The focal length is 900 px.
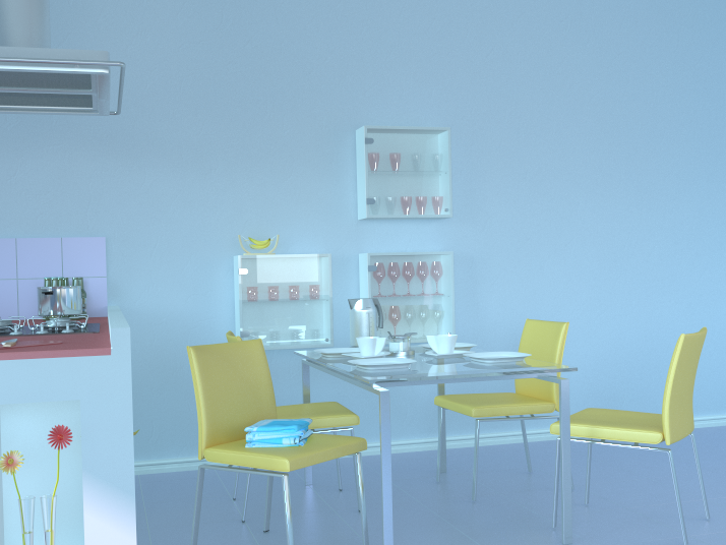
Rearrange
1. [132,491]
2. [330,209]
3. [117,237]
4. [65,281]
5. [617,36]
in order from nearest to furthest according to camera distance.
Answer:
1. [132,491]
2. [65,281]
3. [117,237]
4. [330,209]
5. [617,36]

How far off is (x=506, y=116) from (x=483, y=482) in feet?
6.43

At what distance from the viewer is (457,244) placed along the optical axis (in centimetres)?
470

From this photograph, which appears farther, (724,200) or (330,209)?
(724,200)

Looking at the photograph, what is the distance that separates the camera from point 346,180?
453 centimetres

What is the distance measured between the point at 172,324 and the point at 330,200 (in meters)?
0.99

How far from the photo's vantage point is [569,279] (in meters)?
4.88

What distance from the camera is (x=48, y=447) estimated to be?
2.60 meters

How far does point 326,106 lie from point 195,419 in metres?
1.67

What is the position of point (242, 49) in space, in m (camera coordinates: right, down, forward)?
(-0.58, -1.08, 4.39)

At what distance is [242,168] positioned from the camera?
14.4 feet

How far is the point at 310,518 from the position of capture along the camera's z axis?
341cm

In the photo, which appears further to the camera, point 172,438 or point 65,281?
point 172,438

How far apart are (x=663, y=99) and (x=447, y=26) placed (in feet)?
4.33

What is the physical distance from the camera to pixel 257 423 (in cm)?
296

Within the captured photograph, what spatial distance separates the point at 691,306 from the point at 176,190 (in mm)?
2916

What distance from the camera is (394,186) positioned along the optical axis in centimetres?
443

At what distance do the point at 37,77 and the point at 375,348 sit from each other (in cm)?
153

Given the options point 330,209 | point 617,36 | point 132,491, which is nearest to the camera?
point 132,491

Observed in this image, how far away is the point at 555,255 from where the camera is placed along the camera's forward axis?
191 inches

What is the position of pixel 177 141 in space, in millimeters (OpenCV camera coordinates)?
(-883, -621, 4305)

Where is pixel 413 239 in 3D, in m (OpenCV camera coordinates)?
(0.26, -0.17, 4.63)
